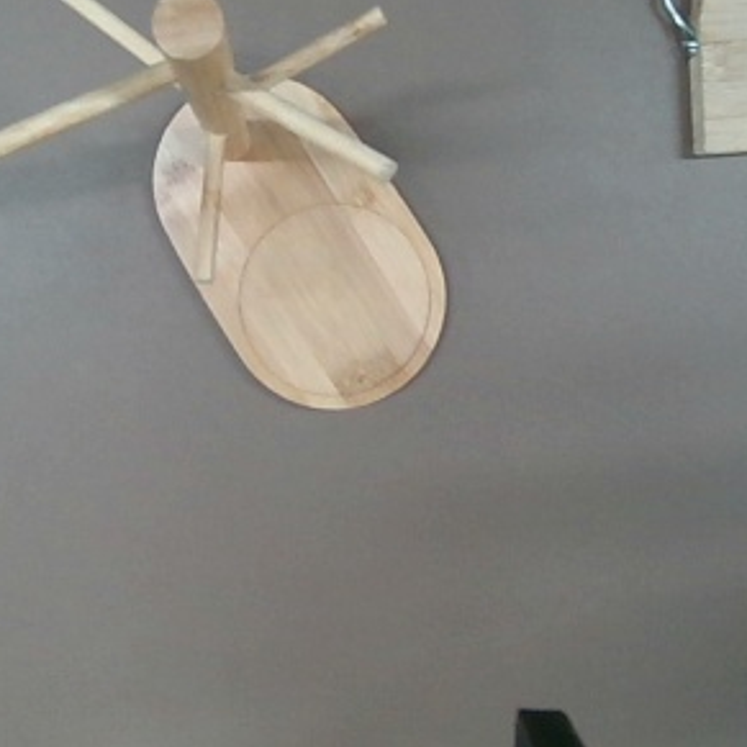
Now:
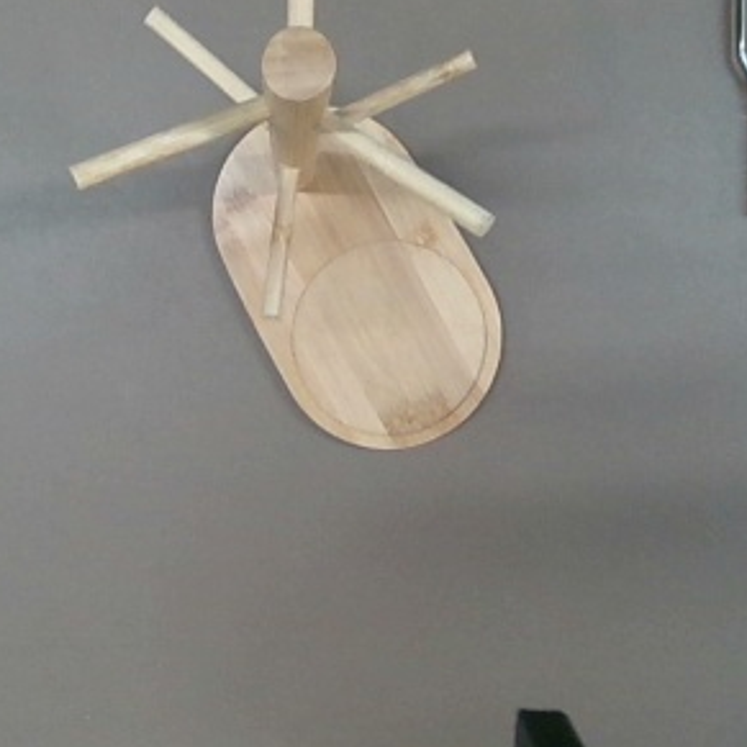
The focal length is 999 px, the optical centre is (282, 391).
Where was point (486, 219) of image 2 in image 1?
[389, 167]
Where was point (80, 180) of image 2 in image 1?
out of view
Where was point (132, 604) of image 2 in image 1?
[100, 576]
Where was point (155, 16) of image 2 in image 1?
out of view
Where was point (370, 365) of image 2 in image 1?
[318, 328]
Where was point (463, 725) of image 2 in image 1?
[432, 676]
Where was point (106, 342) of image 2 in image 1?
[58, 321]
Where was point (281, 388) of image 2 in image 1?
[232, 356]
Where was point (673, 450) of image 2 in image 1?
[622, 394]
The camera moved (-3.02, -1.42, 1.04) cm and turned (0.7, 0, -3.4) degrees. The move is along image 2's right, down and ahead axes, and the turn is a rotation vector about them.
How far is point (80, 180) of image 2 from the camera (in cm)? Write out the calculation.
Match in image 1: out of view, so can't triangulate
Depth ≈ 35.4 cm
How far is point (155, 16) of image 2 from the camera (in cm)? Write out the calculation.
Match in image 1: out of view, so can't triangulate
Depth ≈ 45.6 cm
